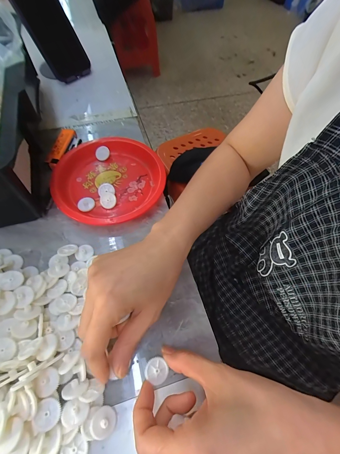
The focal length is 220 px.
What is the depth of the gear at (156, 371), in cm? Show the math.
Edge pixels: (157, 356), (157, 386)
True size ≈ 2.7 cm
Size in pixels = 386 - 356 = 30 px
Depth = focal length · true size / size in pixels = 220 · 2.7 / 30 = 19.8 cm
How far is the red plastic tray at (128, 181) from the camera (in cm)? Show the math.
Edge pixels: (50, 183), (165, 183)
True size ≈ 16.5 cm
Size in pixels = 165 - 50 = 115 px
Depth = focal length · true size / size in pixels = 220 · 16.5 / 115 = 31.6 cm
